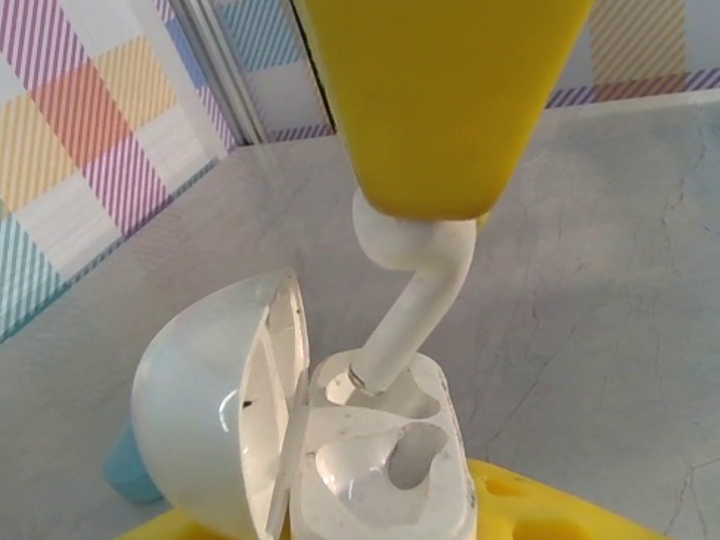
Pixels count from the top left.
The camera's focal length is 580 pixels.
Operator: the white earbud at 412,300 vs the spot at pixel 705,217, which is further away
Robot: the spot at pixel 705,217
Operator: Is the spot at pixel 375,402 less than 15 cm out from the lens?
Robot: yes
Operator: farther from camera: the domed lid at 220,425 or the spot at pixel 14,294?
Robot: the spot at pixel 14,294
Operator: farther from camera: the spot at pixel 0,365 or the white charging case at 382,521?
Robot: the spot at pixel 0,365
Operator: Who's farther from the camera here, the spot at pixel 552,492 or the spot at pixel 328,199?
Robot: the spot at pixel 328,199
Operator: Range to the spot at pixel 312,155?
Robot: 67.0 cm
